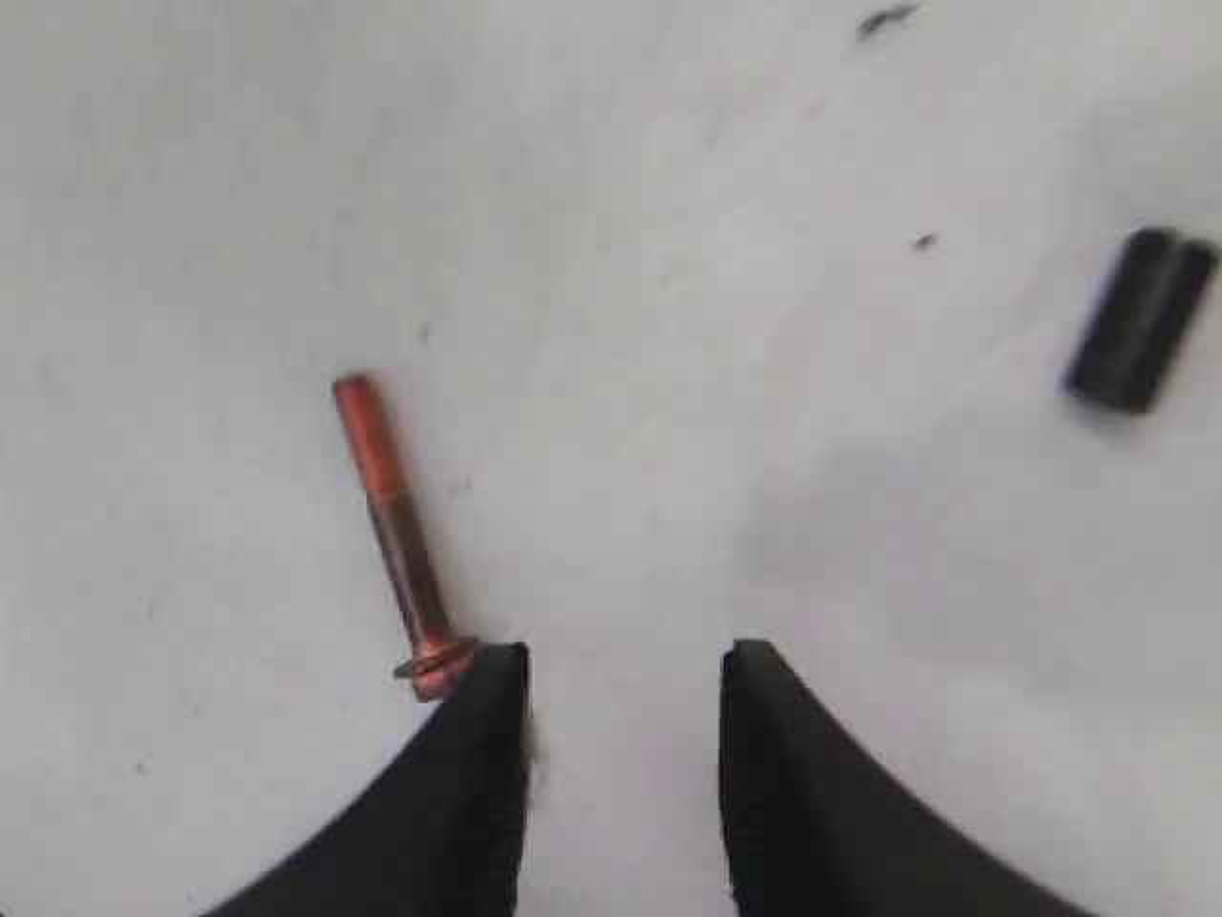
Q: real length of the black sleeve at (1138, 314)? Measure in centimetres.
A: 3.6 centimeters
Q: the bolt at (400, 537) vs the black sleeve at (1138, 314), which is further away
A: the bolt
